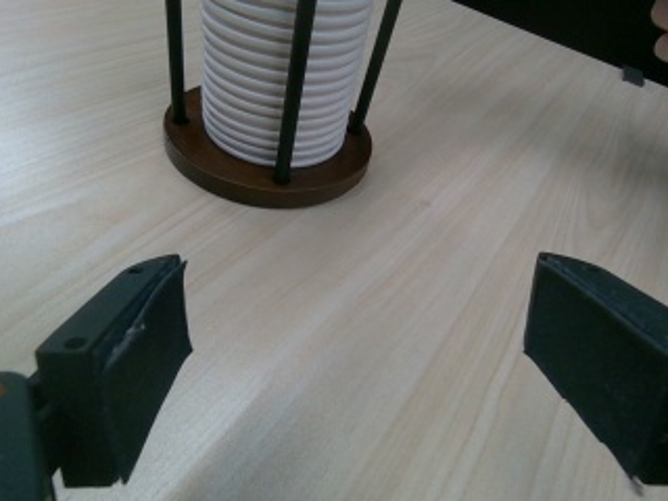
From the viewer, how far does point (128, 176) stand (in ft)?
0.658

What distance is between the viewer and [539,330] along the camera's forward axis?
0.093m

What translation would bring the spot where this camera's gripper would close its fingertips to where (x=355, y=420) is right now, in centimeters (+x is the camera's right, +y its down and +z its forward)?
(0.3, 4.7, 3.1)

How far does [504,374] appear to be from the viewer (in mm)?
172

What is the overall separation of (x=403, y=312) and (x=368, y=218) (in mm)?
55

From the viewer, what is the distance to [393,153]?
26.7 centimetres

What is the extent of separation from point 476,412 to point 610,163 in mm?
247

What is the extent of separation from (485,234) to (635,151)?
20.1cm

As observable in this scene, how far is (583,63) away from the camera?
47.8 centimetres

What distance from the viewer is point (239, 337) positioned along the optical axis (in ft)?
0.514

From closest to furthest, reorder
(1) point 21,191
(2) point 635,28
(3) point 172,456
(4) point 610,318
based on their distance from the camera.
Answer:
(4) point 610,318
(3) point 172,456
(1) point 21,191
(2) point 635,28

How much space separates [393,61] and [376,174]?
0.166 m

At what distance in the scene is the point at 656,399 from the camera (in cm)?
6.5

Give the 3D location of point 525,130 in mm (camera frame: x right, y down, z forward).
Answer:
(136, -86, 330)

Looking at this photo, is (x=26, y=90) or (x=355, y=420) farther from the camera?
(x=26, y=90)

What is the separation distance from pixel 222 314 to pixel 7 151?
12.9 centimetres

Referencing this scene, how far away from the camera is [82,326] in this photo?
0.066 m

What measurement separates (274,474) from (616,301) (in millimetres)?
99

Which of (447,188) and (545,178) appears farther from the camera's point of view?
(545,178)

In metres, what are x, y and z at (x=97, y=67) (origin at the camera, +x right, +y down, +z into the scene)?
(-0.141, -0.109, 0.262)

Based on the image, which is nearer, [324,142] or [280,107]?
[280,107]

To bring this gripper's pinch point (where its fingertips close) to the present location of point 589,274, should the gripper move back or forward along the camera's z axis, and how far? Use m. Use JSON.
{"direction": "back", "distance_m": 0.029}

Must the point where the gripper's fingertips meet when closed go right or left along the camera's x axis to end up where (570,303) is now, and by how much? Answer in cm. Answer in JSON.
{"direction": "right", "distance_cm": 3.8}

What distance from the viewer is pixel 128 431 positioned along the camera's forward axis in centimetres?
6.9

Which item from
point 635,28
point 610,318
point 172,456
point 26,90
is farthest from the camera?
point 635,28

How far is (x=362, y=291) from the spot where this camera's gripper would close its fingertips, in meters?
0.072

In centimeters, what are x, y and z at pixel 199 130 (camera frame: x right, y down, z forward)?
(-6.6, -5.9, 21.9)
